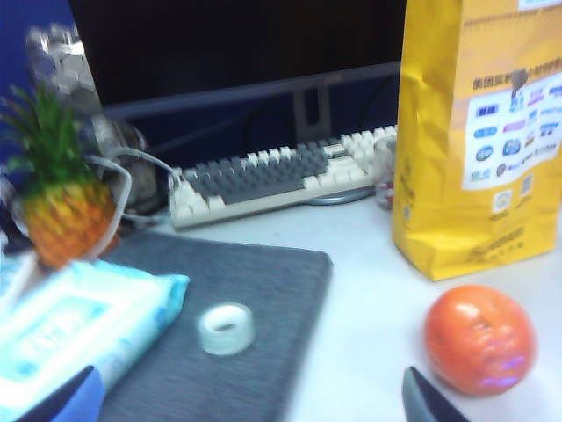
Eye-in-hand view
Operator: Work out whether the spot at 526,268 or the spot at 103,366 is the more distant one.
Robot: Ranking the spot at 526,268 and the spot at 103,366 by depth, the farther comes out as the spot at 526,268.
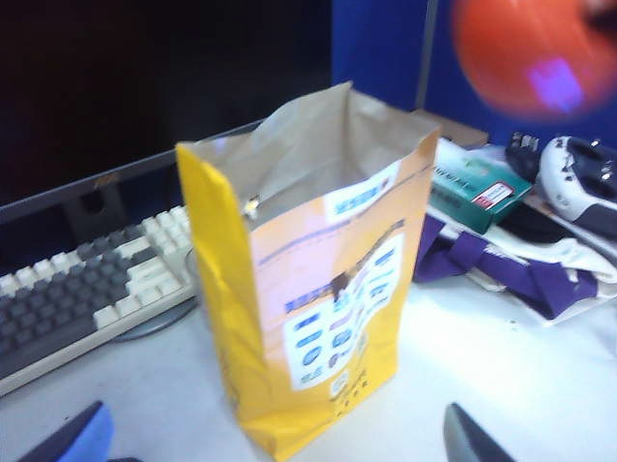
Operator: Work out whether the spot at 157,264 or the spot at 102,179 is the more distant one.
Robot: Ranking the spot at 157,264 and the spot at 102,179 by depth, the farther comes out as the spot at 157,264.
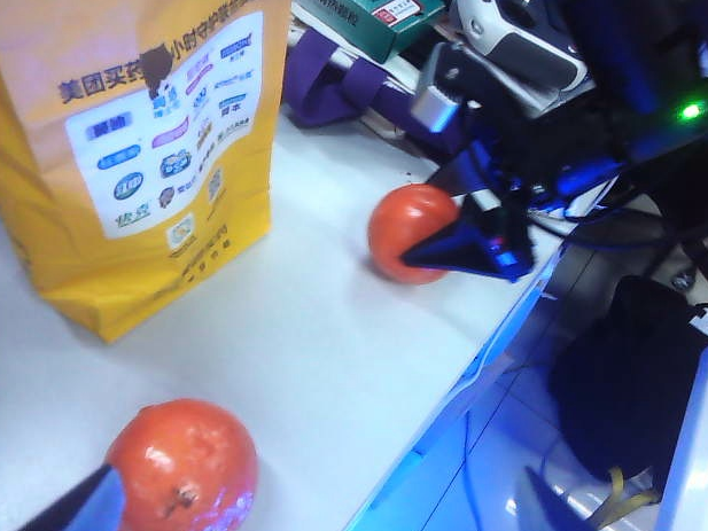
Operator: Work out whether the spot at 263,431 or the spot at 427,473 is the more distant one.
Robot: Ranking the spot at 263,431 and the spot at 427,473 by depth, the farther comes out as the spot at 427,473.
